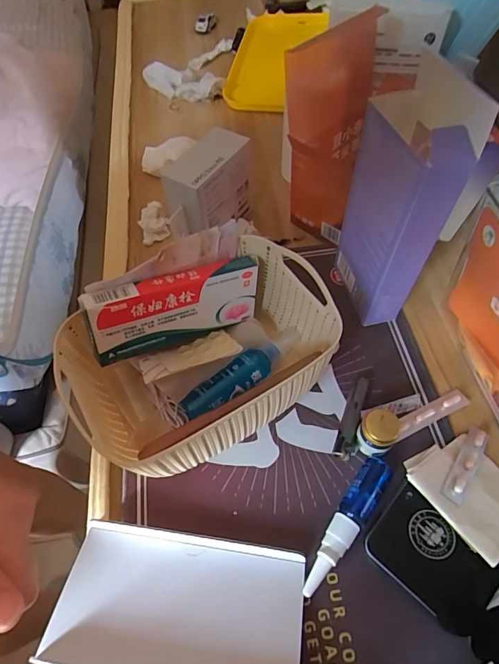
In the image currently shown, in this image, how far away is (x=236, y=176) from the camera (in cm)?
45.0

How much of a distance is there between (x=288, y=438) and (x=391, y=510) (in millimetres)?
102

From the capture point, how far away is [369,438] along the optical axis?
0.322 meters

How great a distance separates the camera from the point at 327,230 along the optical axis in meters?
0.467

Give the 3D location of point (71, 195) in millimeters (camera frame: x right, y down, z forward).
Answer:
(-416, -319, 945)

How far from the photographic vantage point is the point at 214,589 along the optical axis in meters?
0.292

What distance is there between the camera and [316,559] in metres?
0.296

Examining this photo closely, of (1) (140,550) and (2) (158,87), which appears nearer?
(1) (140,550)

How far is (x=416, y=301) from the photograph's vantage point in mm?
438

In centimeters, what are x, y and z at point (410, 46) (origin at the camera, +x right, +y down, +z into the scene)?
(18.2, -32.2, 45.6)

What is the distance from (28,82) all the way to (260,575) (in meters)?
1.105

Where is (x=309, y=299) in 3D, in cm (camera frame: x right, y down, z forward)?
(5.3, -2.9, 35.3)

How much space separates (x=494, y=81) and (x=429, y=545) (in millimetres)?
673

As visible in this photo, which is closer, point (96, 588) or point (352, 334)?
point (96, 588)

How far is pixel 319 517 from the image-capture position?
324 mm

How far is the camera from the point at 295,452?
357mm

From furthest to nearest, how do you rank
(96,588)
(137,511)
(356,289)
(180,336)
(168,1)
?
(168,1)
(356,289)
(180,336)
(137,511)
(96,588)

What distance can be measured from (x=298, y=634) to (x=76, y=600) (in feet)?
0.525

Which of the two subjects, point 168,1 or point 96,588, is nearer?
point 96,588

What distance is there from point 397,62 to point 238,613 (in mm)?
571

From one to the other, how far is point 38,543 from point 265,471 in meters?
0.880

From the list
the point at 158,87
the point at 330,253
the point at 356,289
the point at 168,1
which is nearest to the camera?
the point at 356,289

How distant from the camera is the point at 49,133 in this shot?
2.964 feet
